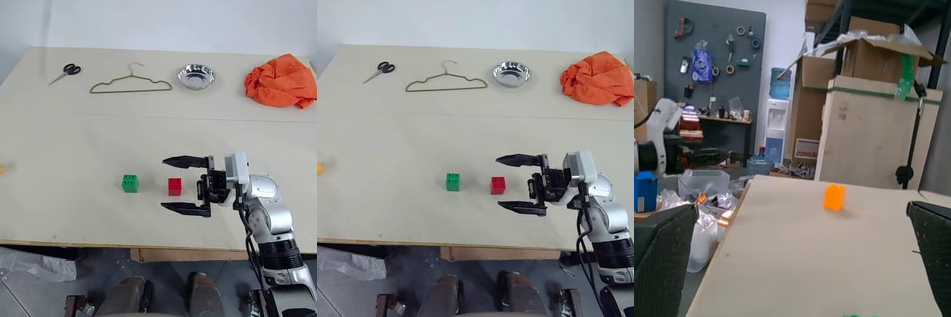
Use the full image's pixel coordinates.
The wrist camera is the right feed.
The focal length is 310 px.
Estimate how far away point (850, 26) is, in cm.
137.0
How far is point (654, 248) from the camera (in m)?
0.07
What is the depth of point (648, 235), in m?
0.07
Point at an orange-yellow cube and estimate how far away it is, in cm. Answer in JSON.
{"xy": [834, 195], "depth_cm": 57.1}
